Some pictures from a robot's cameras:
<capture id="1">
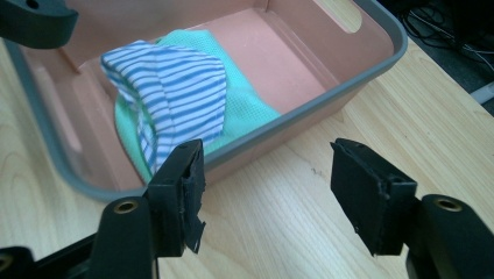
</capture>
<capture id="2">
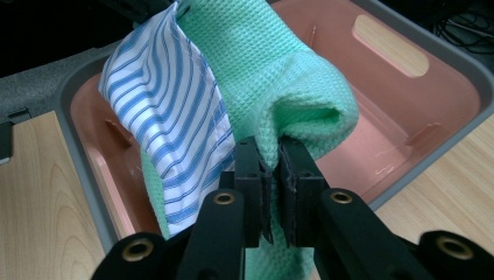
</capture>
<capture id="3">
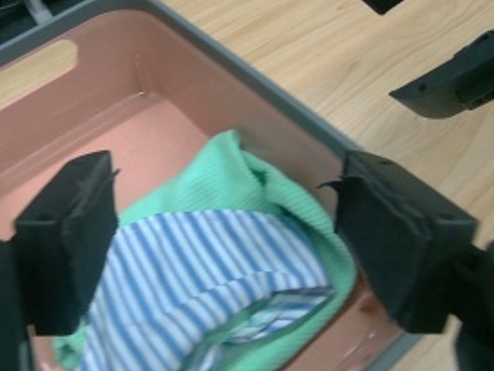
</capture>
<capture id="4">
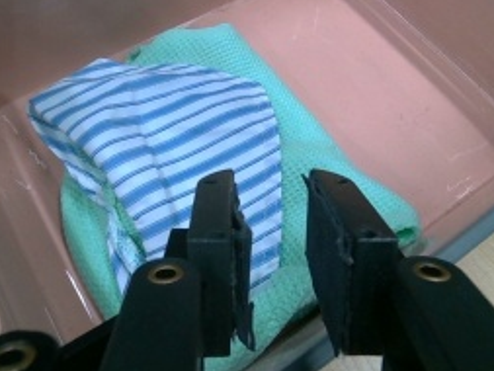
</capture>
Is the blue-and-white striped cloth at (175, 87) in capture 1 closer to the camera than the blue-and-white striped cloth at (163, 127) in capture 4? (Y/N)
N.

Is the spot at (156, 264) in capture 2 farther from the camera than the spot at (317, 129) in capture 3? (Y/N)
N.

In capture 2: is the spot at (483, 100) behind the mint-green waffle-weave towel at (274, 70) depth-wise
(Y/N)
Y.

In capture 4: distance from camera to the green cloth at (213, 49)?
About 0.216 m.

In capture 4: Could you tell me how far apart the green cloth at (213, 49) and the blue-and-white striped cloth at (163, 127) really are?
About 0.057 m.

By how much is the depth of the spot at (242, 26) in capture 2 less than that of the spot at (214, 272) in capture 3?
0.084 m.

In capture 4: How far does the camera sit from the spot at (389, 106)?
About 0.234 m.

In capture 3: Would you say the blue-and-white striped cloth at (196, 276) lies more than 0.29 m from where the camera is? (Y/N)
N.

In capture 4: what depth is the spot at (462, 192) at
About 0.214 m.

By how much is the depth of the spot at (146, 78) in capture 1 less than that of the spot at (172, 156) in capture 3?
0.078 m.

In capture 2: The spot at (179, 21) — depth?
About 0.123 m.

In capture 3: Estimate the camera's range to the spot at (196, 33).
About 0.231 m.

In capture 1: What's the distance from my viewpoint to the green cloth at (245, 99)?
About 0.228 m.

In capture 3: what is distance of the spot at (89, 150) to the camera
About 0.293 m.

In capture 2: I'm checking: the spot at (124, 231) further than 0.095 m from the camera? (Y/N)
Y.

